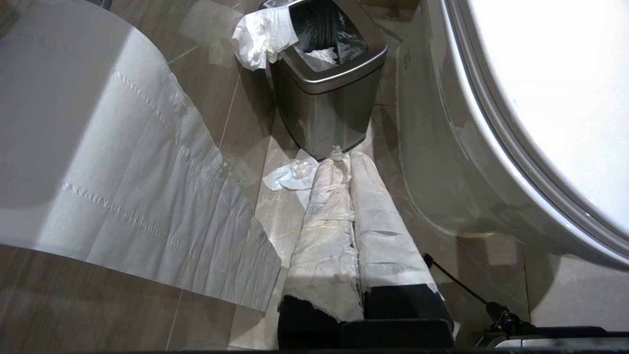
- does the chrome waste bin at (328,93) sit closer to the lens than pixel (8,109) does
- no
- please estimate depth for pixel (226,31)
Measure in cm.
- 47.2 centimeters
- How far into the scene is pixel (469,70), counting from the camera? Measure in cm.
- 35.9 centimeters
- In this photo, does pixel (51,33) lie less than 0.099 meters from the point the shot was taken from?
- no
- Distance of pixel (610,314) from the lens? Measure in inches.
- 25.8 inches
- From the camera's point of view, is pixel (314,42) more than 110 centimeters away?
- no
